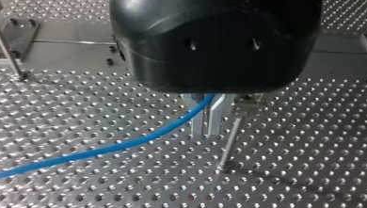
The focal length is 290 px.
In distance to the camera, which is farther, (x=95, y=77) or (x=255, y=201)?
(x=95, y=77)

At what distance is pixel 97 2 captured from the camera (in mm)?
549

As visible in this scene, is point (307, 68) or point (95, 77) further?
point (307, 68)

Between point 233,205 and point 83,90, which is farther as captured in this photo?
point 83,90

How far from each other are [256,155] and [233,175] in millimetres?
42

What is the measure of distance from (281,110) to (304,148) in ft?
0.216

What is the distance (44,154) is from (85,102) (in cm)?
9.1

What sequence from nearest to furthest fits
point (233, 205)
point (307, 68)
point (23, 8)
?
point (233, 205) < point (307, 68) < point (23, 8)

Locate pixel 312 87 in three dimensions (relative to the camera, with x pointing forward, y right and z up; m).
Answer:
(0.440, 0.196, 0.026)

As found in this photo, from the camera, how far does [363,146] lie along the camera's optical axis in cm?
37.2

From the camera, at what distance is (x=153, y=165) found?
33.7cm

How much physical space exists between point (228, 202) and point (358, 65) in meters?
0.343

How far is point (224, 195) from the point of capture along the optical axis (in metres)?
0.314

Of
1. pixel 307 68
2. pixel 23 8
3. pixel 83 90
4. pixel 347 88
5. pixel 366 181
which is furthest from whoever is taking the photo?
pixel 23 8

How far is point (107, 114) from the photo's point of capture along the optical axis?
37.8cm

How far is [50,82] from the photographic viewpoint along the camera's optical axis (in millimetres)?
411

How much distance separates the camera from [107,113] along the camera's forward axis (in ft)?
1.241

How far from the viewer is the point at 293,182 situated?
0.327 m

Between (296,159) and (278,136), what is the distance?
3.8 cm

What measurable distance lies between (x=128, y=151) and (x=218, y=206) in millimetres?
123

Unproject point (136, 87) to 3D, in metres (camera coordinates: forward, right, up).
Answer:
(0.414, -0.067, 0.024)

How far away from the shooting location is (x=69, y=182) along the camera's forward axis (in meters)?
0.312

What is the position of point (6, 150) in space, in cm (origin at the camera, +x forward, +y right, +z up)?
(33.2, -20.5, -5.4)
